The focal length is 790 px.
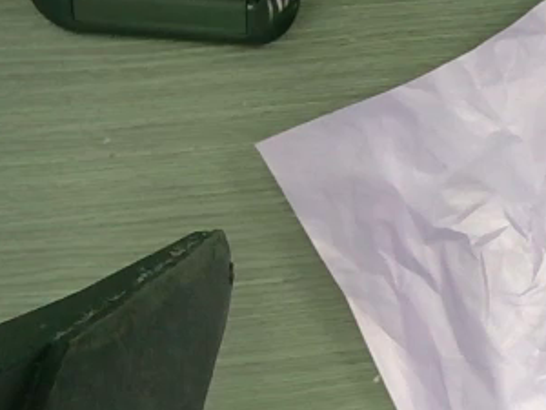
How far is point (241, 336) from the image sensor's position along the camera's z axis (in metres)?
0.39

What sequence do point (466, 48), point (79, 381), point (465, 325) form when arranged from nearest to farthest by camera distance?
point (79, 381), point (465, 325), point (466, 48)

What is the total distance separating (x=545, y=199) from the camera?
37.0 cm

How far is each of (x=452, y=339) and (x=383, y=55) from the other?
0.15 m

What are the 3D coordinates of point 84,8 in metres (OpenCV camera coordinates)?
(-0.091, -0.100, 0.425)

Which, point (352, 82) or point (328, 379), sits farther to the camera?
point (352, 82)

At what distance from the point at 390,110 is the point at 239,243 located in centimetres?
9.8

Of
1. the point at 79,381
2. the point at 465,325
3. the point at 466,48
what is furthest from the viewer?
the point at 466,48

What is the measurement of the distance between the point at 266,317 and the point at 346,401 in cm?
5.5

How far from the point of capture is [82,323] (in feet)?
0.35

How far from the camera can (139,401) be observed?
0.12m

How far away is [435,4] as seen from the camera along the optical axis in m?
0.41

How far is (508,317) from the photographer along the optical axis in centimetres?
36.2

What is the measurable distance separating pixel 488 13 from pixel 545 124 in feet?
0.24

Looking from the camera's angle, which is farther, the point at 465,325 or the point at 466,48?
the point at 466,48

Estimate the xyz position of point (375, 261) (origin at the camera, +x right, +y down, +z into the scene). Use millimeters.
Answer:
(46, 25, 350)

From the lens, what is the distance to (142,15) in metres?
0.42

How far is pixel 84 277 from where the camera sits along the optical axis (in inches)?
16.25

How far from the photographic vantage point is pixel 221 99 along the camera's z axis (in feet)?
1.38

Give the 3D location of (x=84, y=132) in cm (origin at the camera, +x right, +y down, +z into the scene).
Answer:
(-9.1, -3.8, 43.1)

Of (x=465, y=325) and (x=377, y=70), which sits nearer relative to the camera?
(x=465, y=325)

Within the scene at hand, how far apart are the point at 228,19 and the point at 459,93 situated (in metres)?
0.12
